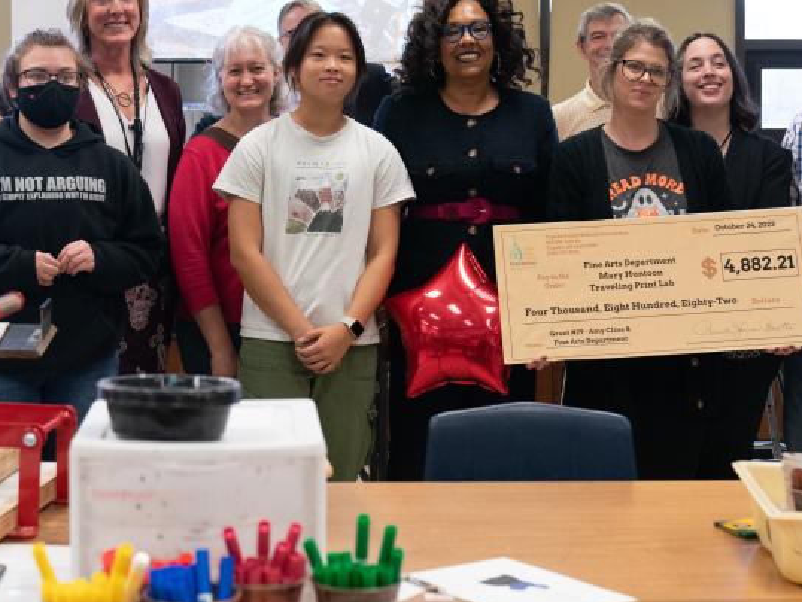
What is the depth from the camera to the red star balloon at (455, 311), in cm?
311.3
